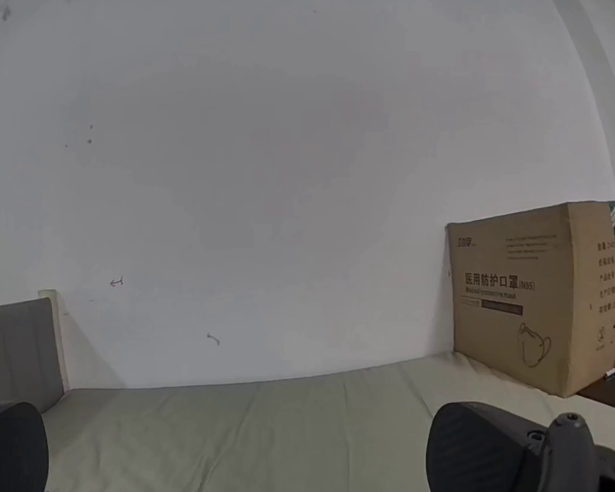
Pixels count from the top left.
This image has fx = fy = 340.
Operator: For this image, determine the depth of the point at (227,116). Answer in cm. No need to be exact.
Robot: 117 centimeters
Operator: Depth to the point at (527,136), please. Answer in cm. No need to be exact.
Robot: 142 centimeters
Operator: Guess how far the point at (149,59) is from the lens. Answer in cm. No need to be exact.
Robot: 112 centimeters
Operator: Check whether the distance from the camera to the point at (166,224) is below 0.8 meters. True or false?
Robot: False
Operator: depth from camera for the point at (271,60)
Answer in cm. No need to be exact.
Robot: 121 centimeters
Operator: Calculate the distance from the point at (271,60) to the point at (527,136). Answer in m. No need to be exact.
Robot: 1.24 meters
